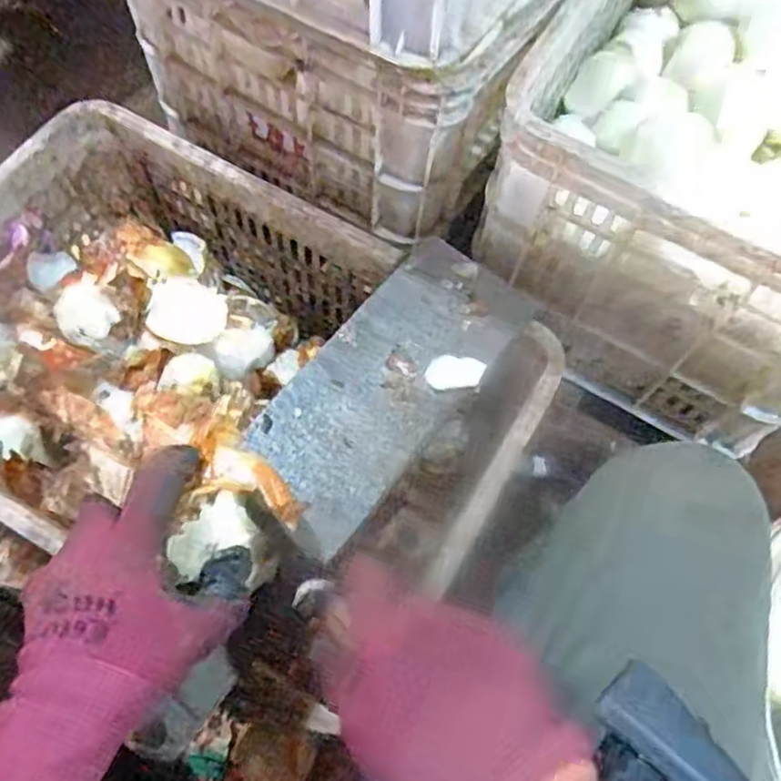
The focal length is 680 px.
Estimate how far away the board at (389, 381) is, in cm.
52.2
